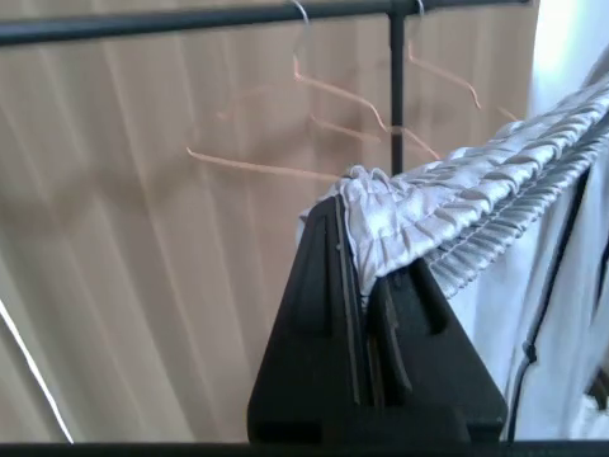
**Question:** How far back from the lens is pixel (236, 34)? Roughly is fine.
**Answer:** 76 centimetres

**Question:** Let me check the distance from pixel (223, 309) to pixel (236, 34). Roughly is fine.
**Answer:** 55 centimetres

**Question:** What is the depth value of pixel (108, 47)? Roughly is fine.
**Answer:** 68 centimetres

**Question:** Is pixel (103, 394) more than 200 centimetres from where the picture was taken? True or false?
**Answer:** false

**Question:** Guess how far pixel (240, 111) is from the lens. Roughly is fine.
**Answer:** 82 centimetres

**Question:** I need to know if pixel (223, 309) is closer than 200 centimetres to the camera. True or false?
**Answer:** true

